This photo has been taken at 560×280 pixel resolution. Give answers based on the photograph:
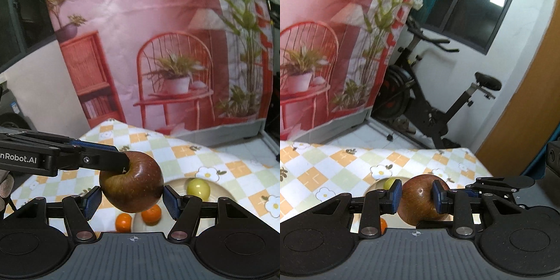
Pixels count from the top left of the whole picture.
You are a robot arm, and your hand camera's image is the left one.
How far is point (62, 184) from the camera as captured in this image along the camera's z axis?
405mm

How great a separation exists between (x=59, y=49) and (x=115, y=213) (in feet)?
3.609

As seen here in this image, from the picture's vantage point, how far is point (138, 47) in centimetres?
68.3

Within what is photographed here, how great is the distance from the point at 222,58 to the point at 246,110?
15.89 inches

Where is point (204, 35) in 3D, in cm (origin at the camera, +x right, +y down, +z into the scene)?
(33.2, -54.0, 64.8)

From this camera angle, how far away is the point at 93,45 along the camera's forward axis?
0.654m

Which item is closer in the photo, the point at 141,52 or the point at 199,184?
the point at 199,184

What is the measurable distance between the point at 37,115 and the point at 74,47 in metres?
0.761

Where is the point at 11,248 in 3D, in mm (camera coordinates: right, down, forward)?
(-46, 38, 33)

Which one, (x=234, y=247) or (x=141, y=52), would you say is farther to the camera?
(x=141, y=52)

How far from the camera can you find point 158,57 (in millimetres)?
715

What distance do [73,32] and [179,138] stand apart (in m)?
0.851

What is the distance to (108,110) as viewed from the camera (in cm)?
85.0

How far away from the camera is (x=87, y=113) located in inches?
33.46

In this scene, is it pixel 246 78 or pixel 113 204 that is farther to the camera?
pixel 246 78

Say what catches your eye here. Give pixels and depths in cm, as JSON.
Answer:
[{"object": "printed backdrop", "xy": [171, 64], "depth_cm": 74.1}, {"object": "green fruit", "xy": [198, 189], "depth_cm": 26.6}, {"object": "apple", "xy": [132, 181], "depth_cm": 12.2}, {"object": "beige plate", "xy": [223, 191], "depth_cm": 26.8}, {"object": "tangerine", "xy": [151, 213], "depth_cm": 26.2}]

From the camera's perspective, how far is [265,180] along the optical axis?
0.281m

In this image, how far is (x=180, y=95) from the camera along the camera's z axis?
0.838 meters
